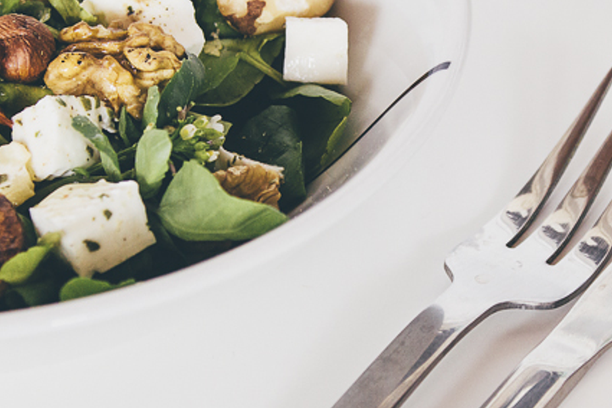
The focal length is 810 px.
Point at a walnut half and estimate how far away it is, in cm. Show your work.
Pixel: (114, 63)
Edge pixels: (46, 70), (184, 54)
Apparent size = sqrt((184 - 46)^2 + (70 - 54)^2) = 139 px
Physical size: about 3.1 cm
Depth = focal length * physical size / apparent size = 810 * 3.1 / 139 = 18.1 cm
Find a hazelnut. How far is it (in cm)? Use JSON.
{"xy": [20, 47], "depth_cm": 17.5}
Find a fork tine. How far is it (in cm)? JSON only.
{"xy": [591, 178], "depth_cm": 18.2}
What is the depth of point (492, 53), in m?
0.231
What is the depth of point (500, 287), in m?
0.162
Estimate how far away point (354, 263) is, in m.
0.177
